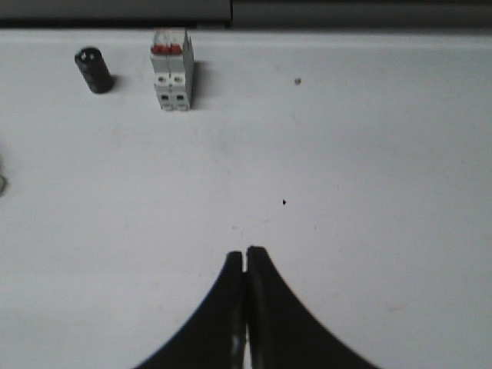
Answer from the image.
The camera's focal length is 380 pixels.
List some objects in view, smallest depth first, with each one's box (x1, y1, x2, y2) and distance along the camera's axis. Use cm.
gray terminal block: [151, 28, 194, 111], 40.3 cm
black cylindrical part: [75, 47, 114, 94], 43.3 cm

